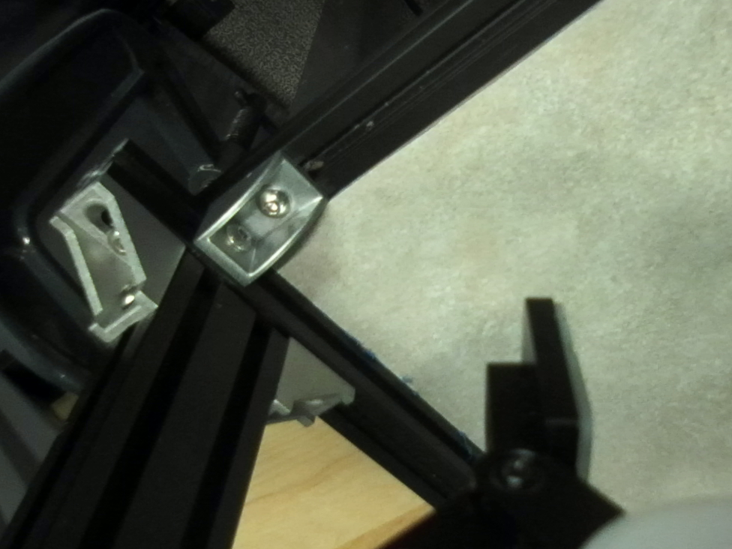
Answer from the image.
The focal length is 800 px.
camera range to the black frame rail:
0.206 m
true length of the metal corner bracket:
0.035 m
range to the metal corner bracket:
0.226 m
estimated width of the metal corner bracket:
0.020 m
